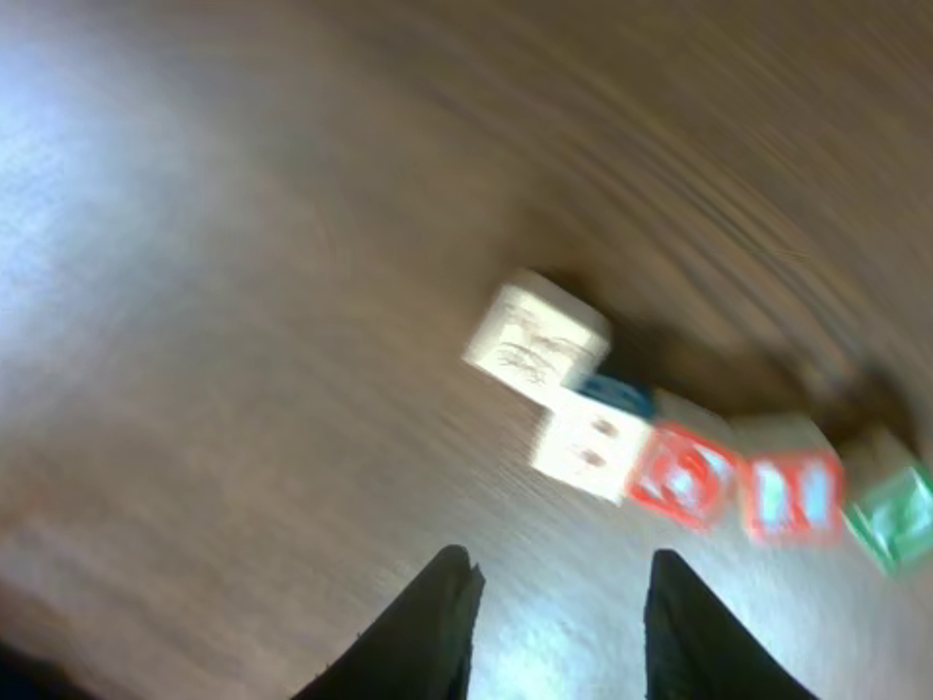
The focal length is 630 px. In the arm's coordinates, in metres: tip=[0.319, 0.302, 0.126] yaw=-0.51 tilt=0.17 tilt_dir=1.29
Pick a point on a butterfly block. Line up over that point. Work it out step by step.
Butterfly block: at (537, 347)
Where the gripper would land: (571, 371)
Gap right in the picture ≈ -0.010 m
Gap up in the picture ≈ 0.008 m
Picture right, in the arm's axes = (cos(yaw), sin(yaw)) = (cos(-0.51), sin(-0.51)) = (0.873, -0.488)
Picture up, in the arm's axes = (-sin(yaw), cos(yaw)) = (0.488, 0.873)
Move = gap right · picture right + gap up · picture up = -0.010 · (0.873, -0.488) + 0.008 · (0.488, 0.873) = (-0.005, 0.012) m
New position = tip + move = (0.319, 0.302) + (-0.005, 0.012) = (0.314, 0.314) m
Length of the move = √((-0.005)² + 0.012²) = 0.013 m
Already lined up (within 0.02 m)? 0.013 < 0.02, so yes
